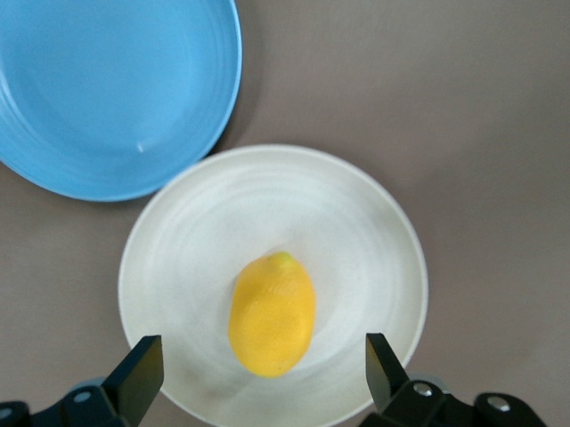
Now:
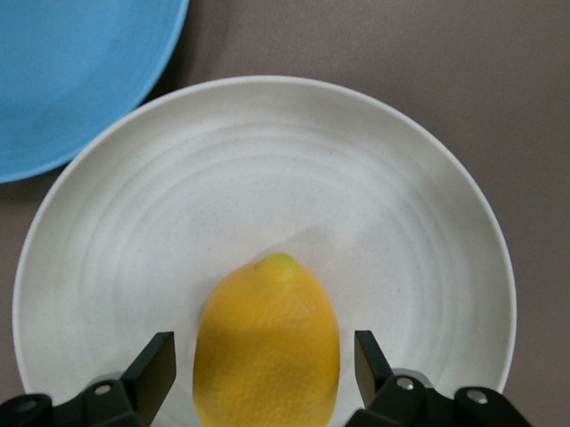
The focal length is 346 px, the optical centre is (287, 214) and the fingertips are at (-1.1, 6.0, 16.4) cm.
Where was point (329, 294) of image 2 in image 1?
[313, 278]
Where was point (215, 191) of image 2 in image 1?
[242, 209]
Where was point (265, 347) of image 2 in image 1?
[272, 304]
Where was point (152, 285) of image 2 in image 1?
[199, 266]
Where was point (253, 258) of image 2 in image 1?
[265, 252]
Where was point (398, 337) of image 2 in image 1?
[357, 309]
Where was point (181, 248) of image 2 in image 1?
[219, 244]
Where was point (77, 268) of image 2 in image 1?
[153, 253]
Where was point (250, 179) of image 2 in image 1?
[266, 202]
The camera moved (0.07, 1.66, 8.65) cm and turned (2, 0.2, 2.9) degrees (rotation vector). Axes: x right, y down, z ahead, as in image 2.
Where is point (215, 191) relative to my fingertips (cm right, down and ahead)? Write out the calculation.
Match in image 1: (242, 209)
Lens distortion: small
Without the rotation = (242, 209) rotated by (-2, -0.2, -2.9) degrees = (241, 223)
Parallax in y = 223 − 191 = 32 px
Pixels from centre = 223 − 214 = 9 px
Depth = (focal length × move down − pixels from centre × move ahead) ÷ parallax = (346 × 1.66 − 9 × 8.65) ÷ 32 = (574.36 − 77.85) ÷ 32 = 496.51 ÷ 32 = 15.5 cm
Right of the camera = (x − centre x) × depth ÷ focal length = (215 − 287) × 15.5 ÷ 346 = -3.2 cm
Down from the camera = (y − centre y) × depth ÷ focal length = (191 − 214) × 15.5 ÷ 346 = -1.0 cm
Offset = (right, down, depth) − fingertips = (-3.2, -1.0, 15.5) − (-1.1, 6.0, 16.4) = (-2.1, -7.0, -0.9) cm
Between the fingers? no
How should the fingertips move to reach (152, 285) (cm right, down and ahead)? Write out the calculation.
Match in image 1: (199, 266)
Lens distortion: small
Without the rotation = (199, 266) rotated by (-2, -0.2, -2.9) degrees = (200, 283)
Parallax in x = 200 − 152 = 48 px
Pixels from centre = 200 − 287 = -87 px
Depth = (focal length × move right − pixels from centre × move ahead) ÷ parallax = (346 × 0.07 − (-87) × 8.65) ÷ 48 = (24.22 − (-752.55)) ÷ 48 = 776.77 ÷ 48 = 16.2 cm
Right of the camera = (x − centre x) × depth ÷ focal length = (152 − 287) × 16.2 ÷ 346 = -6.3 cm
Down from the camera = (y − centre y) × depth ÷ focal length = (285 − 214) × 16.2 ÷ 346 = 3.3 cm
Offset = (right, down, depth) − fingertips = (-6.3, 3.3, 16.2) − (-1.1, 6.0, 16.4) = (-5.2, -2.7, -0.2) cm
Between the fingers? no
